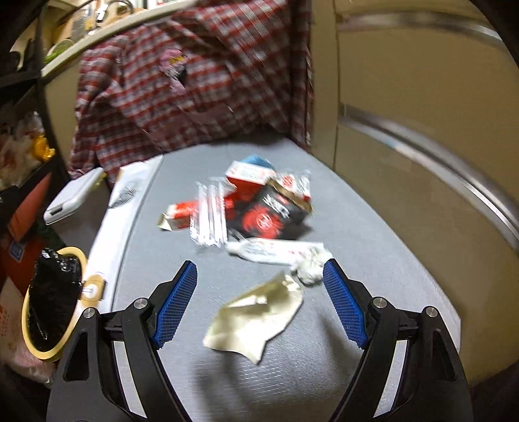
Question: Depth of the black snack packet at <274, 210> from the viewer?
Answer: 24.9 cm

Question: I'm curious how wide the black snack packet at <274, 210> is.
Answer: 7.5 cm

